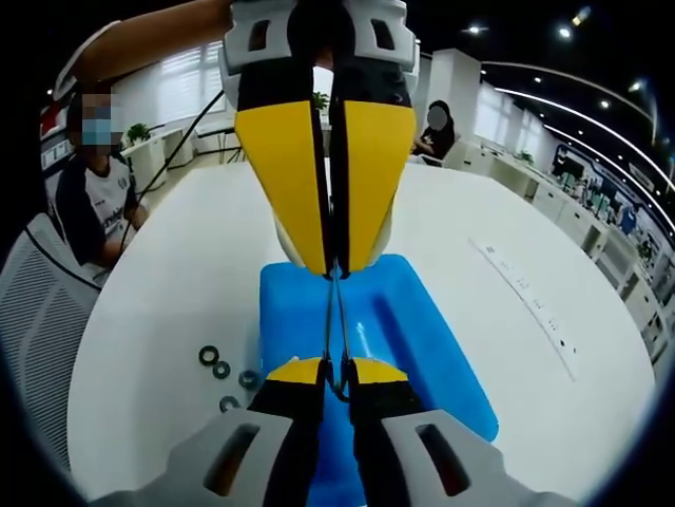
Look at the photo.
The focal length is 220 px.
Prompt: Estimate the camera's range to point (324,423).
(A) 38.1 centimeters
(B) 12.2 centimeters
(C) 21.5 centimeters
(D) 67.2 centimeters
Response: B

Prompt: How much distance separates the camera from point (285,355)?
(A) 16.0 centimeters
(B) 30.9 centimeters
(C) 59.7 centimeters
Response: A

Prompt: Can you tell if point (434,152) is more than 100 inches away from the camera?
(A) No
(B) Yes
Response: A

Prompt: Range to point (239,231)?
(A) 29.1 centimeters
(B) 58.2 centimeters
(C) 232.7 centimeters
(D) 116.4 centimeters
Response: A

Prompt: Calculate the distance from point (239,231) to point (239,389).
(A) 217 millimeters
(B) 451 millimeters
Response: A

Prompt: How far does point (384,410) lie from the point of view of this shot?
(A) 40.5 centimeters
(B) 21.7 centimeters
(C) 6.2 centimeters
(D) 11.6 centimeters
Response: C

